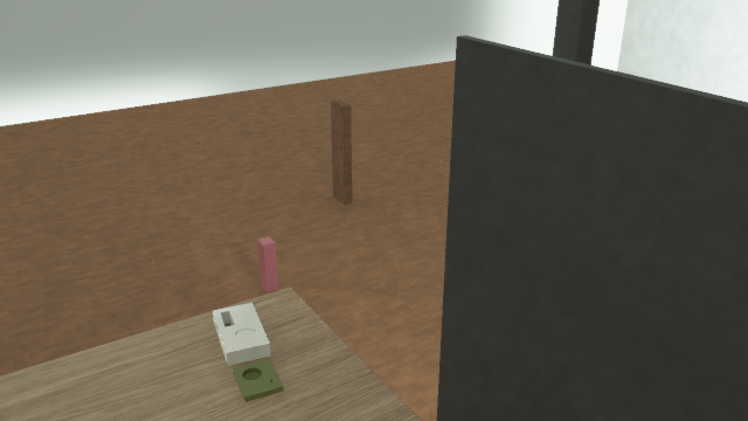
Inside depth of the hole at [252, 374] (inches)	0.3
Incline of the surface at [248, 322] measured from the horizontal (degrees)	1
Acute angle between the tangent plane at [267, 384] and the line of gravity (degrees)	88
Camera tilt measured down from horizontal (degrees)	25
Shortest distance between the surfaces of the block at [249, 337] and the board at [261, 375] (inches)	0.7
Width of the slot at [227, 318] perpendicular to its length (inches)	0.6
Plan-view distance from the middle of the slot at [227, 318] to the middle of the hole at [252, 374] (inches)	5.2
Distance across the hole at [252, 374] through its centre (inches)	1.1
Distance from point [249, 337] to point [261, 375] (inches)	3.3
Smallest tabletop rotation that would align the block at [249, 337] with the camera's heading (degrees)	22
